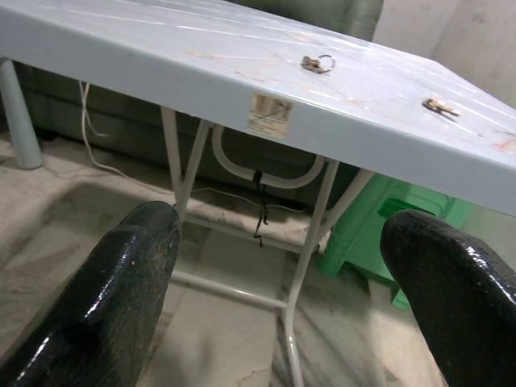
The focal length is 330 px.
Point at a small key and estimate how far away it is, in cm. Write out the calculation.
Position in the image: (436, 105)
Edge pixels: (424, 101), (460, 113)
Apparent size = sqrt((460 - 424)^2 + (113 - 101)^2) = 38 px
True size ≈ 4.1 cm
Depth = focal length * true size / apparent size = 330 * 4.1 / 38 = 35.6 cm
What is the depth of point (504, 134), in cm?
35.4
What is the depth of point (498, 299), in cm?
6.1
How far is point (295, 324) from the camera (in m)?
0.935
